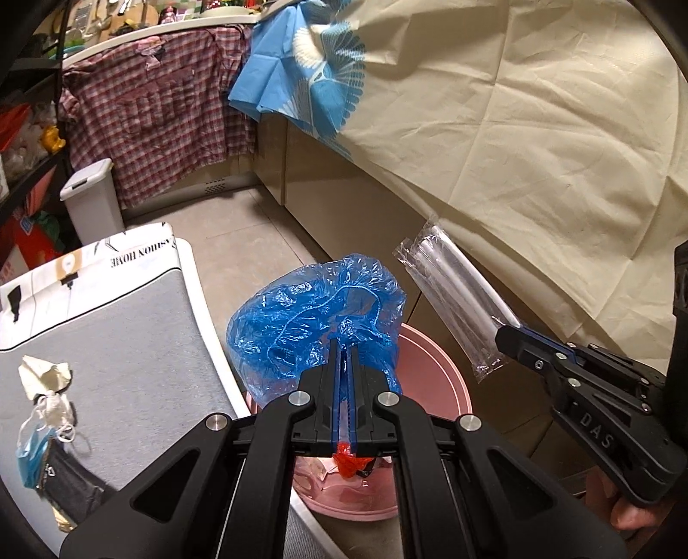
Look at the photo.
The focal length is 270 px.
Say the depth of the pink bucket at pixel (443, 370). (Unit: inches) Answer in JSON.

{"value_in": 12.1}

camera to the crumpled blue plastic cover at pixel (310, 318) distance pls
(Unit: inches) Answer in JSON.

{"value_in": 5.4}

The spot at pixel (133, 292) is less than 20 in from camera, true? Answer in JSON.

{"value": true}

camera to the spot at pixel (168, 365) distance pls
(Unit: inches) Answer in JSON.

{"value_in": 8.1}

The crumpled blue plastic cover at pixel (310, 318) to the spot at pixel (168, 365), how far, in inches? Answer in JSON.

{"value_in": 7.1}

